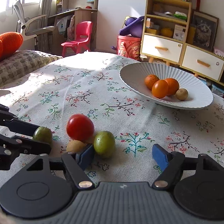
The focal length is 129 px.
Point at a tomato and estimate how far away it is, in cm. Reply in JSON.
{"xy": [80, 127], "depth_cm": 15.2}
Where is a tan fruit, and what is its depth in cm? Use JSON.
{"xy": [75, 146], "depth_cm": 12.4}
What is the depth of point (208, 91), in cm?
23.7
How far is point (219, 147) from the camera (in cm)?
17.5
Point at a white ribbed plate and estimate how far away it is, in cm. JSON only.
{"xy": [137, 74], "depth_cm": 29.2}
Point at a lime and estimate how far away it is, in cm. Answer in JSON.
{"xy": [104, 144], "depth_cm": 13.6}
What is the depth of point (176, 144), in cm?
17.2
